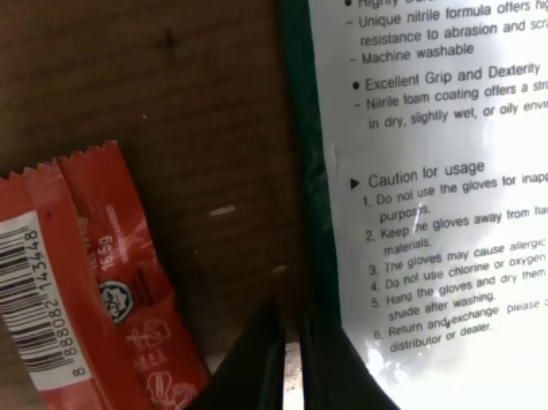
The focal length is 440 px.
Question: How far left/right, up/down and in/out from the fingertips is the packet located at x=12, y=215? (Unit: inches)
Answer: left by 2.0, up by 1.1, back by 0.1

